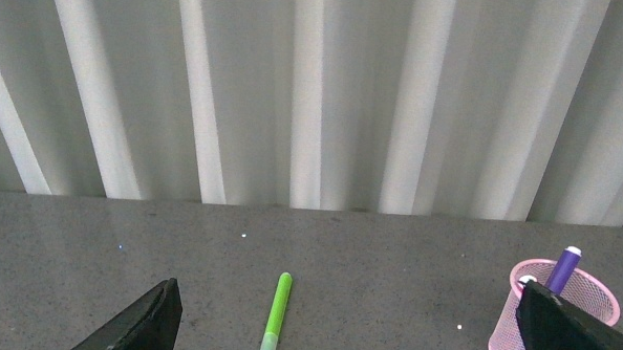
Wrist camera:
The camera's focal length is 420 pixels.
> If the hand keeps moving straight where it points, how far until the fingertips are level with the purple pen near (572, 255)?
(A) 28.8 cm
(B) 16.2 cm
B
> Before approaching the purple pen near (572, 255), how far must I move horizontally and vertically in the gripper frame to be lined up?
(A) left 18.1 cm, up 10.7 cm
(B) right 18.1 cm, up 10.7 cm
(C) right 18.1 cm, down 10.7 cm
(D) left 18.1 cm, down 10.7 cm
C
